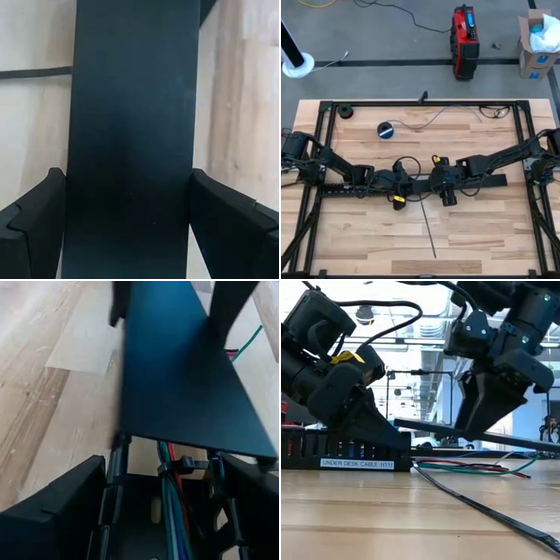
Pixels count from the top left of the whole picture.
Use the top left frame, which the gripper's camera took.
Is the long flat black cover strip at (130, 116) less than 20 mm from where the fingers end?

No

